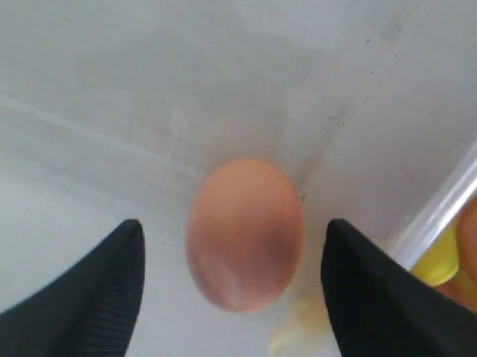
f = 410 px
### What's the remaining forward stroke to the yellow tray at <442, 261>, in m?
about 0.006 m

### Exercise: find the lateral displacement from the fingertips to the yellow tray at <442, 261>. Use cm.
6.4 cm right

